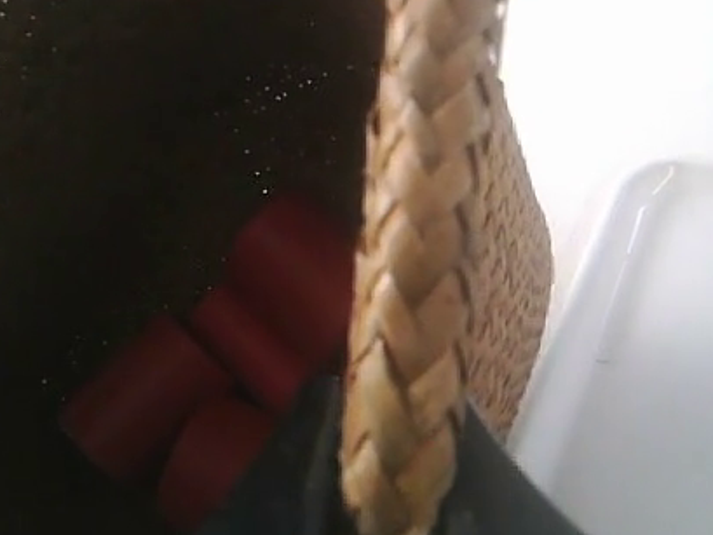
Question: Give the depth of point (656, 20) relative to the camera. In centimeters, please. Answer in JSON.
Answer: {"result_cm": 46.0}

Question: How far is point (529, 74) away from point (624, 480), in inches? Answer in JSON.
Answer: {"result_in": 8.9}

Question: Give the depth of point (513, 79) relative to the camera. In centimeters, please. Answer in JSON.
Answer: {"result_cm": 45.7}

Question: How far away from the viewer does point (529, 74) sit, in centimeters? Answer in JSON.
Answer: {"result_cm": 45.7}

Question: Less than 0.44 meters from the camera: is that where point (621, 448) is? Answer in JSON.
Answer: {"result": true}

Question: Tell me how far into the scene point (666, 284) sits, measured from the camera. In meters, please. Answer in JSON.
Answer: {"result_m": 0.365}

